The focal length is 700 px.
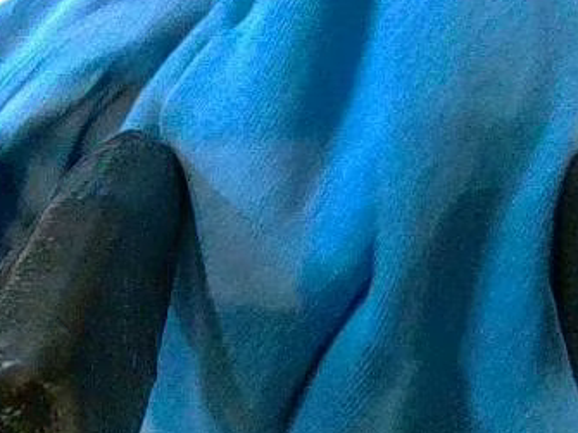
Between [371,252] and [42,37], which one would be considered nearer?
[371,252]

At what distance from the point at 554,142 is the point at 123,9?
67 mm

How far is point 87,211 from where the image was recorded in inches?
3.10

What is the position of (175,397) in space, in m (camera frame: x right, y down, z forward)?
(-0.016, 0.025, 0.101)

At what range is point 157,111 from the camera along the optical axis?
100 millimetres

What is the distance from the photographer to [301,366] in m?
0.10

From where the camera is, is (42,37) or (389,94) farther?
(42,37)

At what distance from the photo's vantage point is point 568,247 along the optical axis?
3.56 inches

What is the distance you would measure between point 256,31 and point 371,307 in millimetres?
38

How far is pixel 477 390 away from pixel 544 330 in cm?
1.2

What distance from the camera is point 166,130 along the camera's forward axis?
0.322 ft

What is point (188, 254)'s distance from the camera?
0.316 ft

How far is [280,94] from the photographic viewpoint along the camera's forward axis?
0.09 m

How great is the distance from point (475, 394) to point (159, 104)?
5.9 cm

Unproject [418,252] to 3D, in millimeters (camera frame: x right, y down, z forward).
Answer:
(16, 5, 88)

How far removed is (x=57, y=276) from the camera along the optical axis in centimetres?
6.7

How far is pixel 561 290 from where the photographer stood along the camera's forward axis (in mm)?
93

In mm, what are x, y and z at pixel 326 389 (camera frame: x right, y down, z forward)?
(5, 23, 95)

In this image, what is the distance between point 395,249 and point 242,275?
0.069 feet

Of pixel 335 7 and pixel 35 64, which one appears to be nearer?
pixel 335 7

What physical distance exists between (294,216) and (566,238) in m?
0.04
